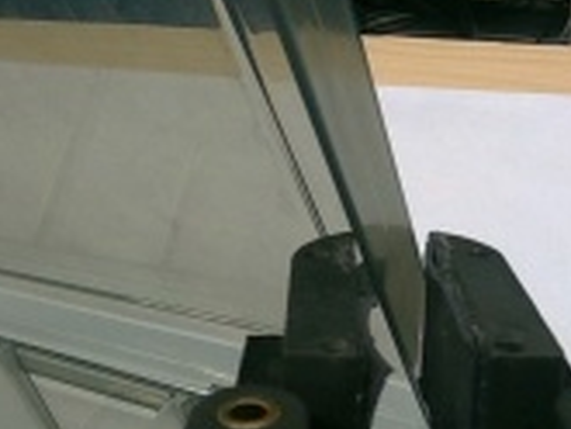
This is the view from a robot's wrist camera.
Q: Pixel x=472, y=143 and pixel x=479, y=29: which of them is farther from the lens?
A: pixel x=479, y=29
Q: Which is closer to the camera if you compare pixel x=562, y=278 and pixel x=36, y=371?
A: pixel x=36, y=371
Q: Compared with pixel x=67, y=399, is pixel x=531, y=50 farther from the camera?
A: yep
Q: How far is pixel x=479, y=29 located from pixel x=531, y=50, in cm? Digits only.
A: 148.6
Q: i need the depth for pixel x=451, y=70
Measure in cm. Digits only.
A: 38.0
